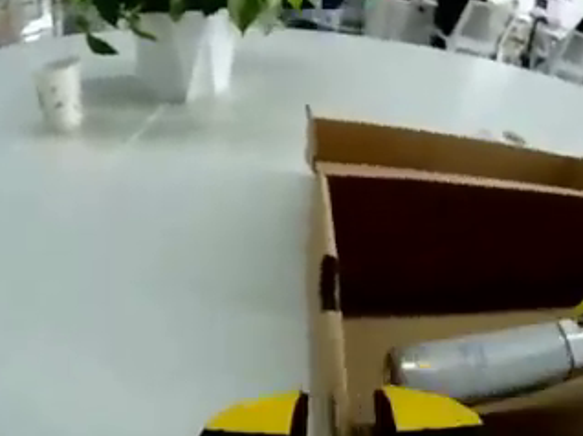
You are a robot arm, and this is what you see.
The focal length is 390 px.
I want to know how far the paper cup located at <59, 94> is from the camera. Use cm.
About 40.4 cm.
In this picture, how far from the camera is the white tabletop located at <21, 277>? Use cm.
About 24.6 cm.
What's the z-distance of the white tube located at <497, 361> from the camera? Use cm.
About 13.5 cm.
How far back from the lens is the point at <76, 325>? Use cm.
About 22.0 cm.
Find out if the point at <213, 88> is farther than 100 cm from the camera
Nope.
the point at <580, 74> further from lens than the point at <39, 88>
Yep.
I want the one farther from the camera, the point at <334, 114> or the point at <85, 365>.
The point at <334, 114>.
